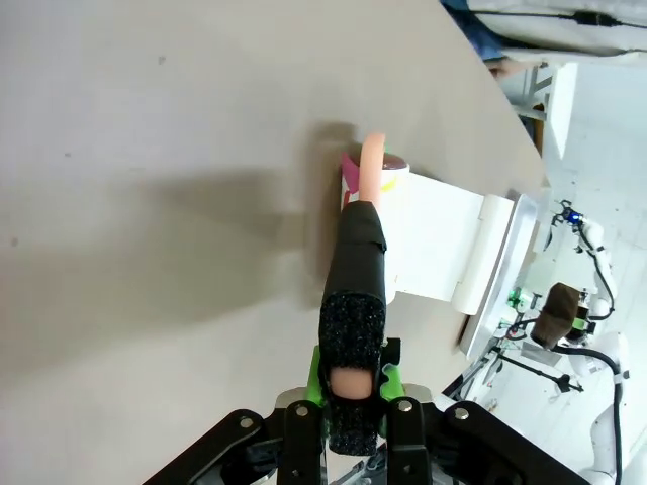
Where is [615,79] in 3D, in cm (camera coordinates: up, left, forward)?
(152.6, -263.3, 230.0)

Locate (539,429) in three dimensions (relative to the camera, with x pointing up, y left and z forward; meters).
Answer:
(-2.039, -2.412, 3.259)

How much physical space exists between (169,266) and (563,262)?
12.431ft

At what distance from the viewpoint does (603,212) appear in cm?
299.5

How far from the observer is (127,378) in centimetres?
17.1

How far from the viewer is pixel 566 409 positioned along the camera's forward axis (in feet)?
10.117

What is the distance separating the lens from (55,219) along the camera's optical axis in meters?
0.122

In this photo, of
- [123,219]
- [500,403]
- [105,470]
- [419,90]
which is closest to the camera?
[123,219]

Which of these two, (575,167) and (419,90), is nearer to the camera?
(419,90)

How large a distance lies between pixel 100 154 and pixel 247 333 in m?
0.146

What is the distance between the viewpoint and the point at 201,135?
0.163 metres

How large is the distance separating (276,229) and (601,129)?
4.255 meters

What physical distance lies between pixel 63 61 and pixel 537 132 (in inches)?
161.05

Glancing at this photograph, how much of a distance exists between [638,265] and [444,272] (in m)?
3.882

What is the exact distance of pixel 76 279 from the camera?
0.136m

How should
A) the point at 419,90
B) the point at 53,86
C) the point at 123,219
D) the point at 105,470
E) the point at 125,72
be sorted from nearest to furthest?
the point at 53,86 → the point at 125,72 → the point at 123,219 → the point at 105,470 → the point at 419,90

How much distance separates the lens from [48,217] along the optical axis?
0.119 meters

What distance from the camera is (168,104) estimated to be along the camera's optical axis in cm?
14.4

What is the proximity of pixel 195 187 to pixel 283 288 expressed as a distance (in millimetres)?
100

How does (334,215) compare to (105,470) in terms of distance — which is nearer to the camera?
(105,470)

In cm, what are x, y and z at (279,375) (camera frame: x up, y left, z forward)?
(-10.0, 3.5, 27.4)

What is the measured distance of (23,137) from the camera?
0.101 m

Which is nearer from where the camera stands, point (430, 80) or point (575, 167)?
point (430, 80)
